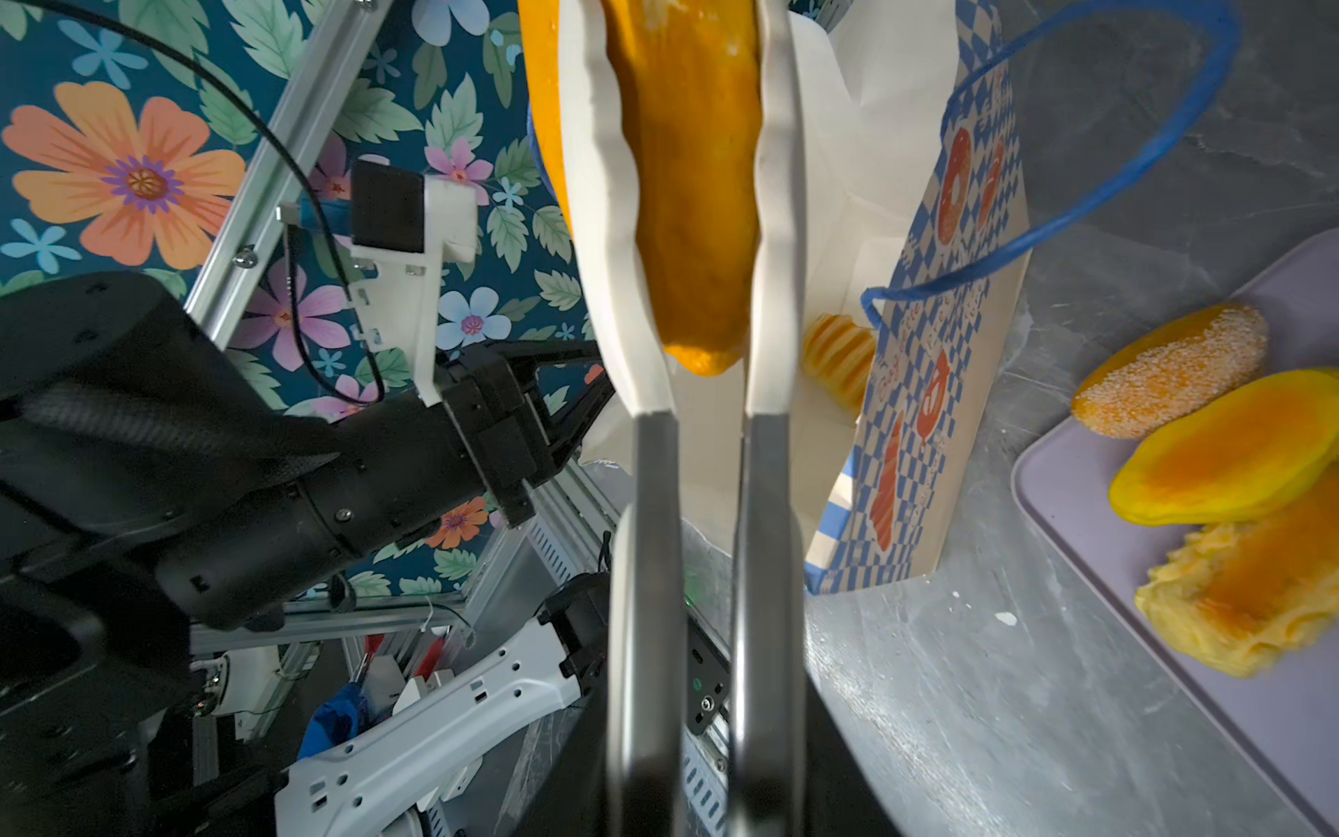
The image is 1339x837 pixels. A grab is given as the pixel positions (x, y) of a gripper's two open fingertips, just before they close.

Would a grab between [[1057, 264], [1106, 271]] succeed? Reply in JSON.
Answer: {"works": false, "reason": "slips"}

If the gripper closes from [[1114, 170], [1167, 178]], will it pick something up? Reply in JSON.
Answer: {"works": true}

